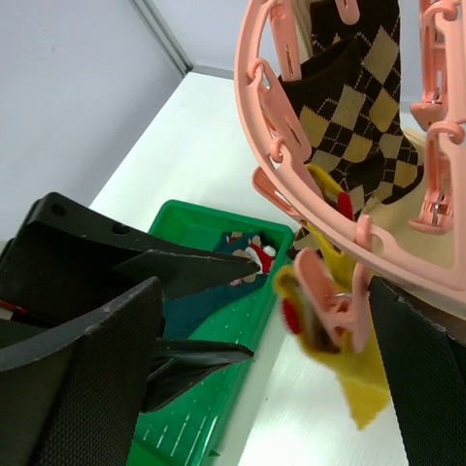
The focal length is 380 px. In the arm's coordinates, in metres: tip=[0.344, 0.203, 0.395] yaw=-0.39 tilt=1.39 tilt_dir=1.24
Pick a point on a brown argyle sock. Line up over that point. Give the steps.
Brown argyle sock: pixel (359, 126)
Going straight down, the gripper lands at: (371, 395)
Gap right in the image ≈ 0.043 m, after correcting for the viewing angle (in raw pixels, the point is left of the landing spot)
Gap up in the image ≈ 0.206 m
Image right, in the arm's axes = (cos(yaw), sin(yaw)) = (cos(-0.39), sin(-0.39)) = (0.925, -0.380)
Image up, in the arm's axes = (-sin(yaw), cos(yaw)) = (0.380, 0.925)
Move = gap right · image right + gap up · image up = 0.043 · (0.925, -0.380) + 0.206 · (0.380, 0.925) = (0.118, 0.174) m
Goal = tip + move = (0.344, 0.203) + (0.118, 0.174) = (0.462, 0.377) m
Length of the move = √(0.118² + 0.174²) = 0.210 m
Lined up before the move (within 0.02 m)? 0.210 ≥ 0.02, so no
